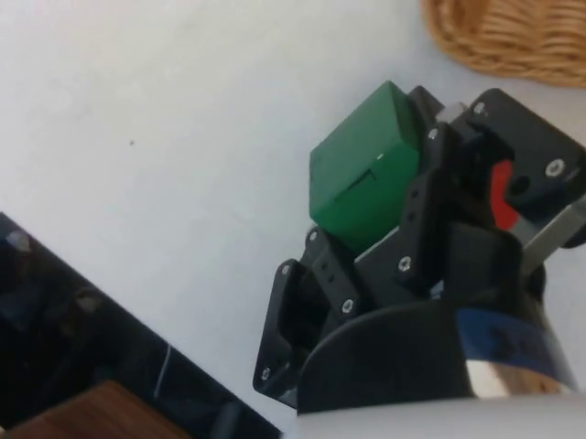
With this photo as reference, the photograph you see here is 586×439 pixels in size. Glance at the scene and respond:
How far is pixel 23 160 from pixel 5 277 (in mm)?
1409

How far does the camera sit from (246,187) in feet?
1.315

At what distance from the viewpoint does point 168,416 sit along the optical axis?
749 mm

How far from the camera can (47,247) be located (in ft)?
1.661

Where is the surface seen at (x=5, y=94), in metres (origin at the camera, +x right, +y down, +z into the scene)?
(-0.207, -0.096, 0.401)

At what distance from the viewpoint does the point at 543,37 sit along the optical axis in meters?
0.248

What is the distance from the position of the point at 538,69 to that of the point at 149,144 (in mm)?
260

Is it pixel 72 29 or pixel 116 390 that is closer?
pixel 72 29

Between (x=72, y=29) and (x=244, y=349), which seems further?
(x=244, y=349)

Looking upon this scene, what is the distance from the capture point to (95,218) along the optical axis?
1.513 feet

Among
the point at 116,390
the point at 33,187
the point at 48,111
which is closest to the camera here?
the point at 48,111

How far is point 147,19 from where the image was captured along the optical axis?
0.338 metres

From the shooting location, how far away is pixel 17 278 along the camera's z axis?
1.671 metres

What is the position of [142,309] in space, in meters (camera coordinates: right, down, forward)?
(-0.144, 0.076, 0.526)

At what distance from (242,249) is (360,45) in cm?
19.2

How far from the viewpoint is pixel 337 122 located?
349 mm

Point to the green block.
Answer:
(364, 180)

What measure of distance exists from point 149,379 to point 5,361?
754 mm
